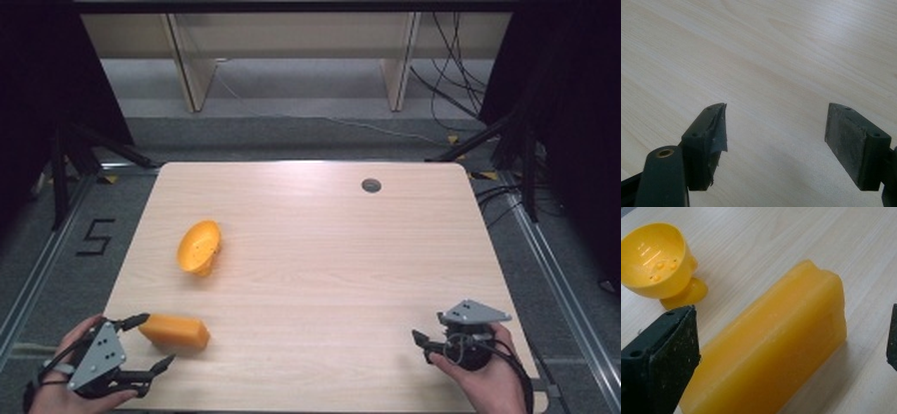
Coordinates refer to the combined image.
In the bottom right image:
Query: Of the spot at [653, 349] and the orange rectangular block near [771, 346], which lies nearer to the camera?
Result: The spot at [653, 349]
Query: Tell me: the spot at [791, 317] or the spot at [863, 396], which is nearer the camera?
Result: The spot at [791, 317]
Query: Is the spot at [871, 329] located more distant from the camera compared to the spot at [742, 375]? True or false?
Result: True
